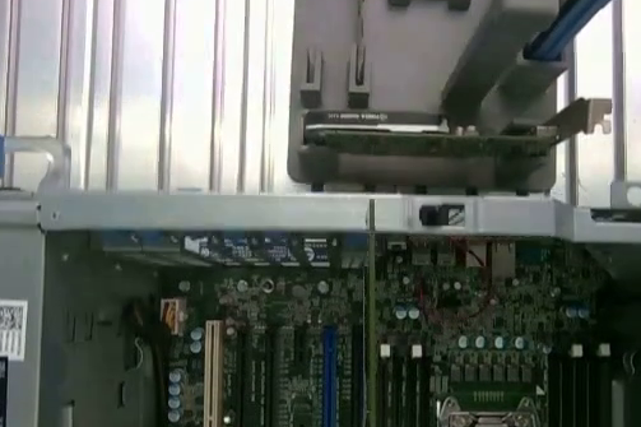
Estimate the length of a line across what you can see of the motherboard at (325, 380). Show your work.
Actual span ≈ 27.3 cm
Edge pixels: (169, 381), (547, 379)
Span in the image = √((547 − 169)² + (381 − 379)²) = 378 px
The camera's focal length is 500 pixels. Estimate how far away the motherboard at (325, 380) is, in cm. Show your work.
Depth = focal length × actual span / span in the image = 500 × 27.3 / 378 = 36.1 cm
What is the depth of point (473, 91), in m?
0.360
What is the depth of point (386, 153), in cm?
34.3
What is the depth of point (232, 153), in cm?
38.7
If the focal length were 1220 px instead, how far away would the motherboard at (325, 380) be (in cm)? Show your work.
Depth = focal length × actual span / span in the image = 1220 × 27.3 / 378 = 88.1 cm
